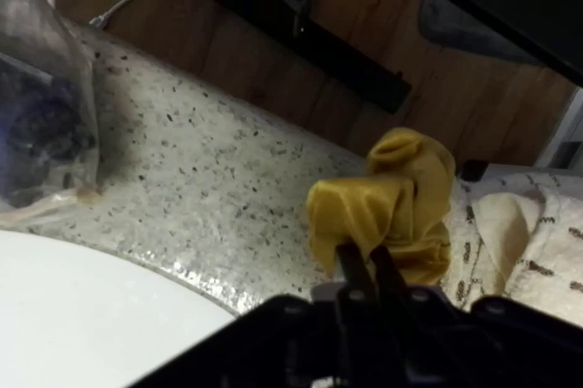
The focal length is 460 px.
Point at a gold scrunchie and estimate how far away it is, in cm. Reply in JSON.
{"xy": [392, 206], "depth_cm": 15.7}
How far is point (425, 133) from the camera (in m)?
1.039
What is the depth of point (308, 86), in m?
1.032
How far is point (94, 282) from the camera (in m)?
0.248
